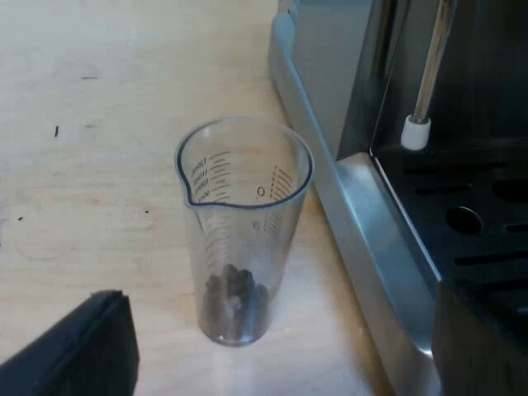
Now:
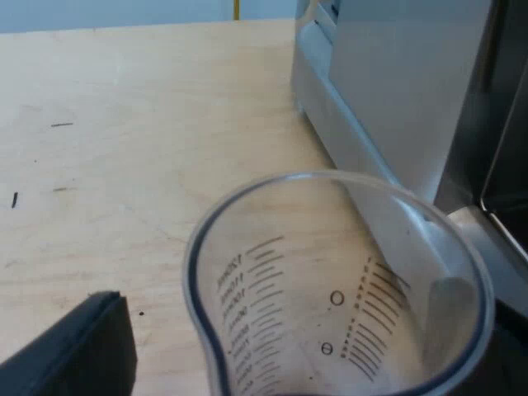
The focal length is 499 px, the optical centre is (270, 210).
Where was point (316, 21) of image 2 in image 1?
[288, 10]
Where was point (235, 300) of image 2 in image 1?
[202, 184]
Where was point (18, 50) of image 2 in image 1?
[52, 13]
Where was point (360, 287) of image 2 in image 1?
[272, 184]
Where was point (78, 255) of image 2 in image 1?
[103, 172]
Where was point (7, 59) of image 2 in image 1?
[44, 20]
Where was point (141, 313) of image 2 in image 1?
[146, 212]
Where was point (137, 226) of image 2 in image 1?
[145, 156]
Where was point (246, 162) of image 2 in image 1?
[227, 116]
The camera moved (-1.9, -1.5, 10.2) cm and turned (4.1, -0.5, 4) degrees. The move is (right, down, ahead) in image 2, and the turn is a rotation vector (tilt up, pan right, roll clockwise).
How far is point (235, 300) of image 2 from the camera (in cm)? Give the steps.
In image 1: (202, 184)
Lens distortion: small
Without the rotation = (202, 184) rotated by (-4.1, 0.5, -4) degrees = (206, 224)
Disparity in y = 224 − 300 = -76 px
Pixels from centre = 224 − 210 = 14 px
Depth = (focal length × move down − pixels from centre × move ahead) ÷ disparity = (499 × (-1.5) − 14 × 10.2) ÷ (-76) = (-748.5 − 142.8) ÷ (-76) = -891.3 ÷ (-76) = 11.7 cm
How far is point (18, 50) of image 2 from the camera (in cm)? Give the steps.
In image 1: (52, 13)
Lens distortion: small
Without the rotation = (52, 13) rotated by (-4.1, 0.5, -4) degrees = (51, 69)
Disparity in x = 51 − 18 = 33 px
Pixels from centre = 51 − 270 = -219 px
Depth = (focal length × move right − pixels from centre × move ahead) ÷ disparity = (499 × (-1.9) − (-219) × 10.2) ÷ 33 = (-948.1 − (-2233.8)) ÷ 33 = 1285.7 ÷ 33 = 39.0 cm
